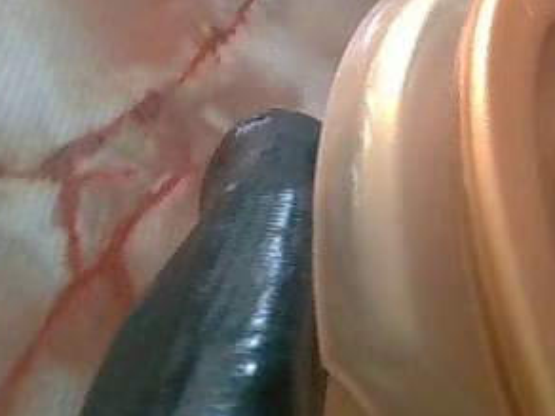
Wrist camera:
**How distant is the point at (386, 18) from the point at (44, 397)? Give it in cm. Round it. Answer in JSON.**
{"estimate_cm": 6}

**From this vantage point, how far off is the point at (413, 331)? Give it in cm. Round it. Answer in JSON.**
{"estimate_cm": 7}

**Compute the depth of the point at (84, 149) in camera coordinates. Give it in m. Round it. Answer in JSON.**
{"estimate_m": 0.12}

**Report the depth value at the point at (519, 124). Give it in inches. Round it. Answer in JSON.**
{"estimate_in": 3}

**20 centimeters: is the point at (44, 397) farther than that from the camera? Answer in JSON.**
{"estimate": false}

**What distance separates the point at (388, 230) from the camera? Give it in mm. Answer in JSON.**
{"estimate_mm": 69}

